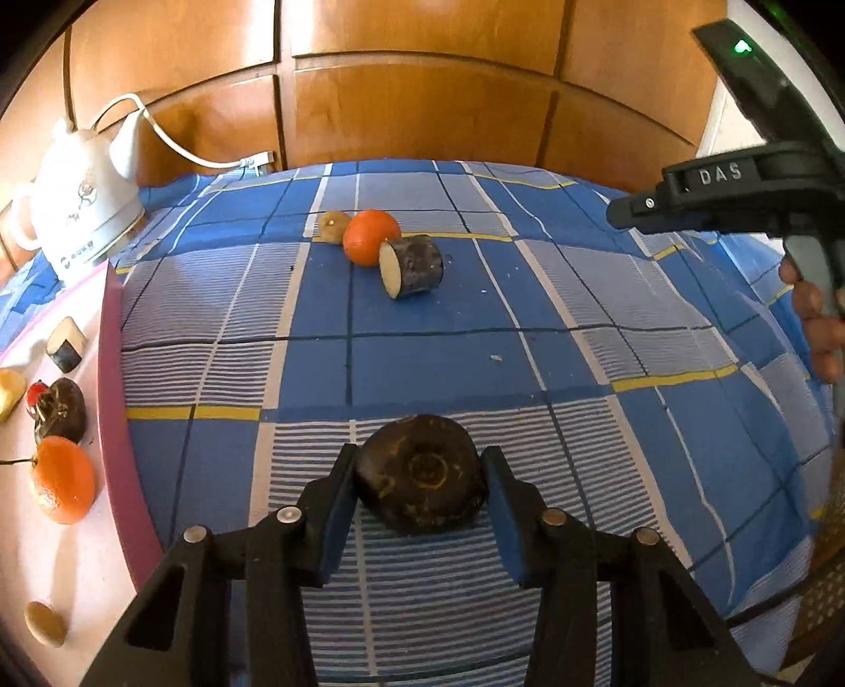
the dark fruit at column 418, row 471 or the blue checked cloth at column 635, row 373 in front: The dark fruit
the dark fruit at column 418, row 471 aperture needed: 4 centimeters
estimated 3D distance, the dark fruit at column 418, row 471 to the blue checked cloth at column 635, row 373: 15 centimeters
